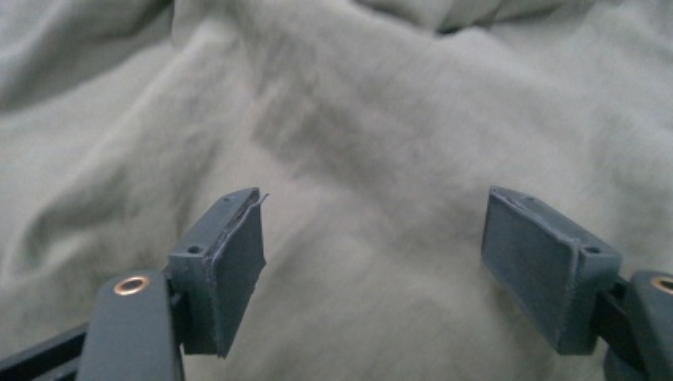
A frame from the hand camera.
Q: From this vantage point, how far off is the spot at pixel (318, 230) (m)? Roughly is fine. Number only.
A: 0.13
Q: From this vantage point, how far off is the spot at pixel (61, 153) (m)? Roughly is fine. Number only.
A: 0.16
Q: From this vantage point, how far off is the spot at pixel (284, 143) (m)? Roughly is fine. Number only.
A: 0.16
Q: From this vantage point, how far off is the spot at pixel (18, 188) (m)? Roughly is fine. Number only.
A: 0.14
